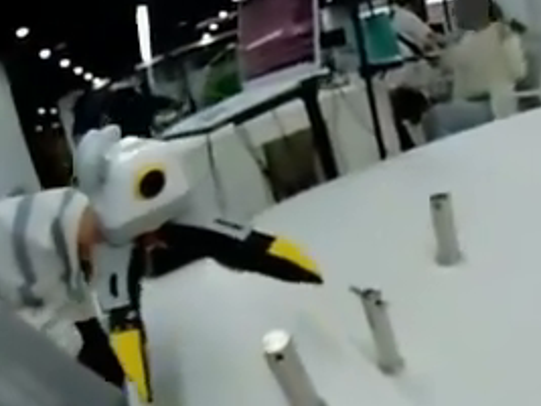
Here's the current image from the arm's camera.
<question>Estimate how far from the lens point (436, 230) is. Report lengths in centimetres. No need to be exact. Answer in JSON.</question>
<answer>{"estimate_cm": 36}</answer>
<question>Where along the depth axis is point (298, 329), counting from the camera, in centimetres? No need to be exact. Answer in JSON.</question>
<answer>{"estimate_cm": 35}</answer>
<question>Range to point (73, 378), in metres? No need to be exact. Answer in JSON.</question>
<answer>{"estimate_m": 0.34}</answer>
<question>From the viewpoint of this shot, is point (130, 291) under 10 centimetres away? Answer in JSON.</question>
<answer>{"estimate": false}</answer>
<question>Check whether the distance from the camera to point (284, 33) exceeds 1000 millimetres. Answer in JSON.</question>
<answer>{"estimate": false}</answer>
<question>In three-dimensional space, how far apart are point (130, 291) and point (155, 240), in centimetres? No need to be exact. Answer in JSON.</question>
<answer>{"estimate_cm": 6}</answer>
